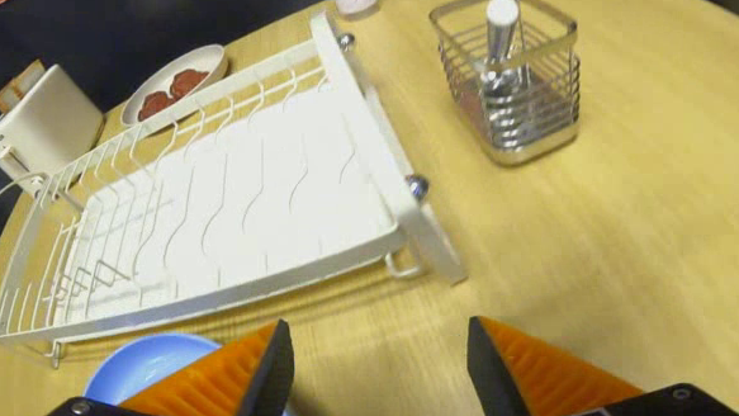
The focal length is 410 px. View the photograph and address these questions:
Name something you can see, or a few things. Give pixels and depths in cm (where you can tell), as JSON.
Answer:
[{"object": "white dish rack", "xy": [219, 207], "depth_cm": 33.5}, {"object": "blue plate", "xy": [156, 365], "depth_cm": 22.9}, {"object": "wire basket", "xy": [514, 74]}, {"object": "wooden table", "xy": [663, 169], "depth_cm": 21.1}]

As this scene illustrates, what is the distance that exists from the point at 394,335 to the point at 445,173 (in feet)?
0.425

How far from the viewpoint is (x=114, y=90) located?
2.355 ft

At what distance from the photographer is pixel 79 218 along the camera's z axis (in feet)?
1.367

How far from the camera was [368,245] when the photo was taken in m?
0.188

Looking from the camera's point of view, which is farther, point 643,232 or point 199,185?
point 199,185

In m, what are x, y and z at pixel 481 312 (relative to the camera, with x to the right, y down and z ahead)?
(0.057, 0.063, 0.205)

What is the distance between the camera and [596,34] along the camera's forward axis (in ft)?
1.072

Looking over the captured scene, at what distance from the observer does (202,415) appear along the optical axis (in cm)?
8.8

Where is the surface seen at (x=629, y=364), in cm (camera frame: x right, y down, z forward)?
(12.0, 8.9, 15.4)

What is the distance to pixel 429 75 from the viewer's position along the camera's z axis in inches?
14.59

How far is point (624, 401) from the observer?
0.074 meters

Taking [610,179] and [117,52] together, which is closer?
[610,179]

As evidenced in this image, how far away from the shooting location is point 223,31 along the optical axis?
66.6 cm

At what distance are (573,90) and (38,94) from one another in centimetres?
65.8

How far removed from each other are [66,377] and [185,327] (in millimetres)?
160

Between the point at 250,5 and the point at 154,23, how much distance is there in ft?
0.630

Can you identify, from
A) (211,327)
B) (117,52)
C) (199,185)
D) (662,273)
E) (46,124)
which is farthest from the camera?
(117,52)
